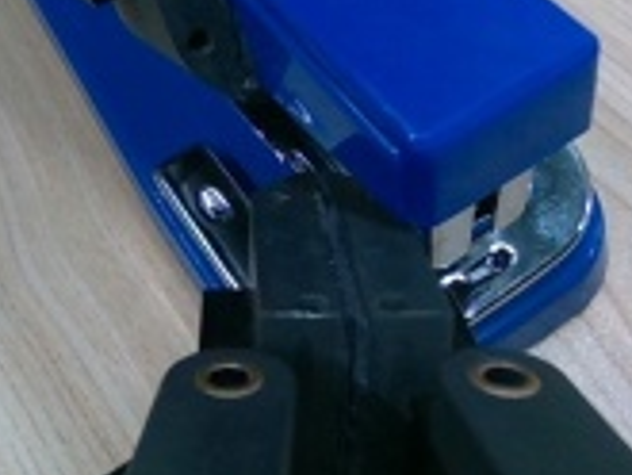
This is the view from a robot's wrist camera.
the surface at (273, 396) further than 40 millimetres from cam yes
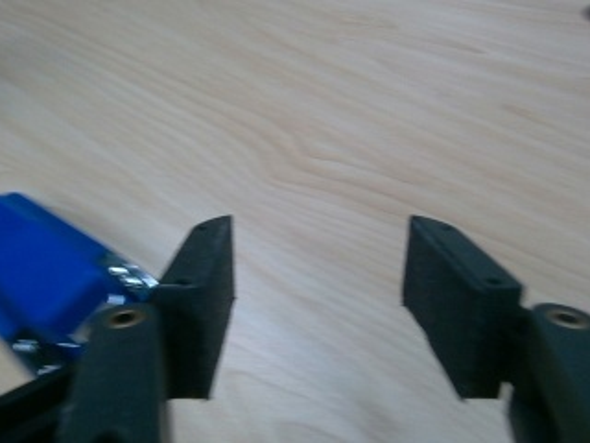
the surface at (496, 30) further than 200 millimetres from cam yes
